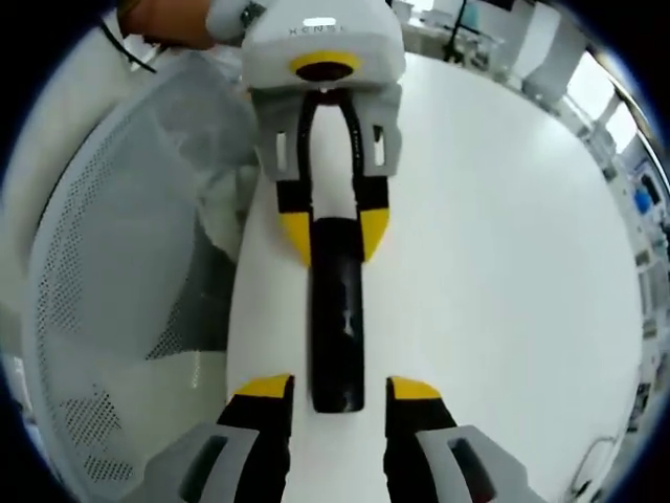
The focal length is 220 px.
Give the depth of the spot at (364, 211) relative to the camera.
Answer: Roughly 15.0cm.
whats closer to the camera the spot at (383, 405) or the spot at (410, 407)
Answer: The spot at (410, 407).
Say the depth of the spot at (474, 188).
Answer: Roughly 21.3cm.
